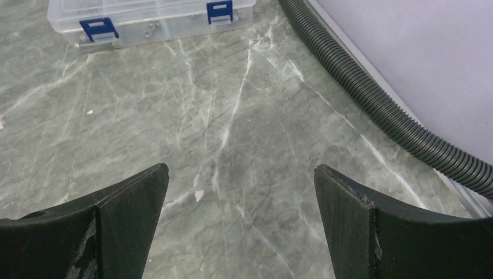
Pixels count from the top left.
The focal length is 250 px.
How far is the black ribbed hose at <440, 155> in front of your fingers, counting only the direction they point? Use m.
The black ribbed hose at <440, 155> is 0.041 meters ahead.
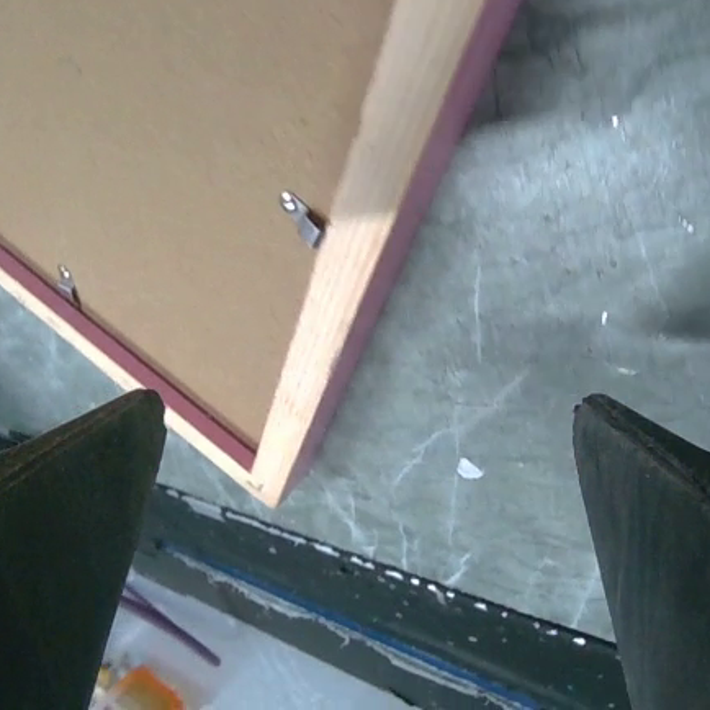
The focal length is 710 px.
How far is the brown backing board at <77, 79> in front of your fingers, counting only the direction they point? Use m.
The brown backing board at <77, 79> is 0.119 meters ahead.
